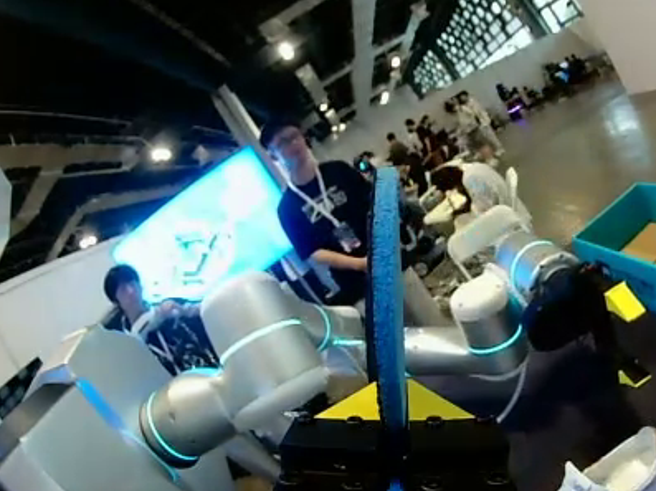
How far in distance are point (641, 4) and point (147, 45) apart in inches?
276.38

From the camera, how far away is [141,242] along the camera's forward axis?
1.819 metres

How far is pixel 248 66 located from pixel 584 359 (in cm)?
687.3

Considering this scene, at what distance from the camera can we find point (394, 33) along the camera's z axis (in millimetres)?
6569

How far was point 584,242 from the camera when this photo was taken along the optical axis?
26.49 inches

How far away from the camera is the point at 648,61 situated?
292.7cm

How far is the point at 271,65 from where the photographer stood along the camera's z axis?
20.287ft

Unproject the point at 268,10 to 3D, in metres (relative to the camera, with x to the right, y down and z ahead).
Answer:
(-1.209, -3.937, 4.901)

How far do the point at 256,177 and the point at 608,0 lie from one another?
217.66 inches

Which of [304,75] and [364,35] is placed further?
[304,75]

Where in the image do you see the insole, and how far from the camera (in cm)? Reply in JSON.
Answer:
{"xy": [385, 285], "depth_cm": 8.1}

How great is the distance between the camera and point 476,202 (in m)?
2.146

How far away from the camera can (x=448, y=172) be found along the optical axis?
236.8cm

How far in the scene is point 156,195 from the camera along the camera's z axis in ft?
20.046

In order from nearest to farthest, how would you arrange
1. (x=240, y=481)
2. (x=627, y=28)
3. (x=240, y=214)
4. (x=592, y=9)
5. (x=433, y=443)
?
(x=433, y=443), (x=240, y=214), (x=240, y=481), (x=627, y=28), (x=592, y=9)

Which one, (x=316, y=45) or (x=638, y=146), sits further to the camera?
(x=316, y=45)

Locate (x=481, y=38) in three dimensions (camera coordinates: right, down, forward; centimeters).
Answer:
(305.8, -451.3, 598.1)

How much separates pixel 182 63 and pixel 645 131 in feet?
21.997
